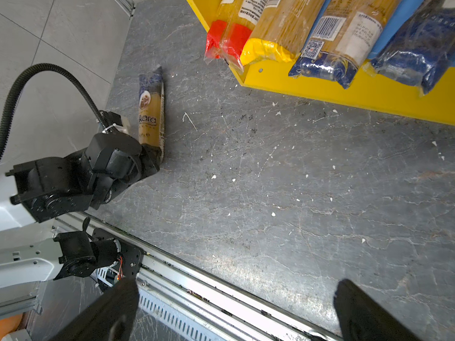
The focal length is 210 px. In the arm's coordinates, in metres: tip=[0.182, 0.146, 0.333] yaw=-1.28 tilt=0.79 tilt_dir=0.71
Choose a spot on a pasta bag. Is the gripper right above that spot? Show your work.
Pasta bag: at (345, 34)
Going straight down, the gripper lands at: (301, 238)
Error right in the image ≈ 0.086 m
Error up in the image ≈ 0.231 m
Image right, in the arm's axes = (cos(yaw), sin(yaw)) = (cos(-1.28), sin(-1.28)) = (0.287, -0.958)
Image up, in the arm's axes = (-sin(yaw), cos(yaw)) = (0.958, 0.287)
Move = error right × image right + error up × image up = 0.086 × (0.287, -0.958) + 0.231 × (0.958, 0.287) = (0.246, -0.016) m
Target = tip + move = (0.182, 0.146) + (0.246, -0.016) = (0.428, 0.130) m
Distance to move = √(0.246² + (-0.016)²) = 0.247 m
Lined up (within 0.02 m)? 0.247 ≥ 0.02, so no
